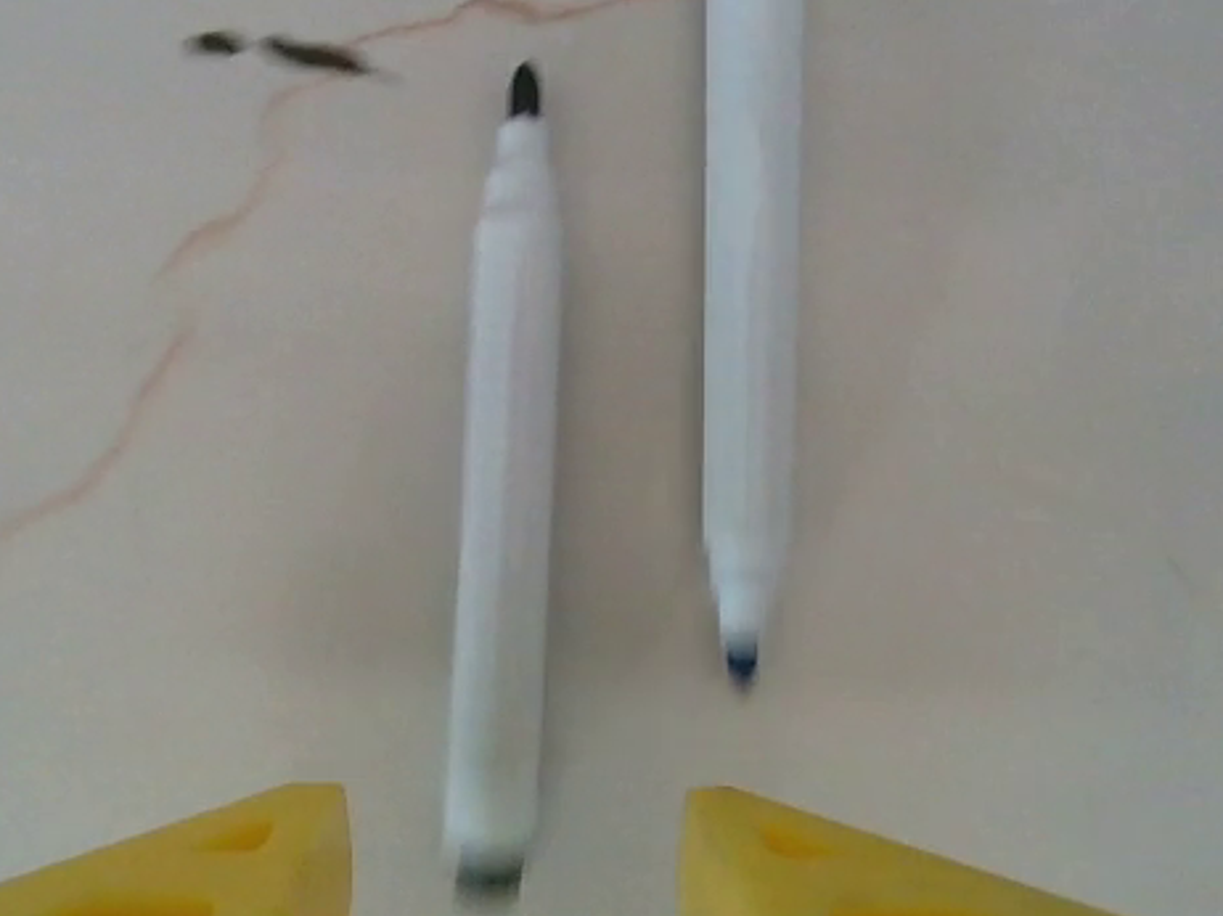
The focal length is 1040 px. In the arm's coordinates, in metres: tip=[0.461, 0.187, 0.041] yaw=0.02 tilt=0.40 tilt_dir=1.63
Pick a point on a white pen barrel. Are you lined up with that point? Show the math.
White pen barrel: pixel (514, 276)
Going straight down, the gripper lands at: (517, 747)
Offset right in the picture ≈ 0.000 m
Offset up in the picture ≈ 0.052 m
Picture right, in the arm's axes = (cos(yaw), sin(yaw)) = (cos(0.02), sin(0.02)) = (1.000, 0.020)
Picture up, in the arm's axes = (-sin(yaw), cos(yaw)) = (-0.020, 1.000)
Move = offset right * picture right + offset up * picture up = 0.000 * (1.000, 0.020) + 0.052 * (-0.020, 1.000) = (-0.001, 0.052) m
New position = tip + move = (0.461, 0.187) + (-0.001, 0.052) = (0.460, 0.239) m
Length of the move = sqrt((-0.001)^2 + 0.052^2) = 0.052 m
Lined up (within 0.02 m)? 0.052 >= 0.02, so no
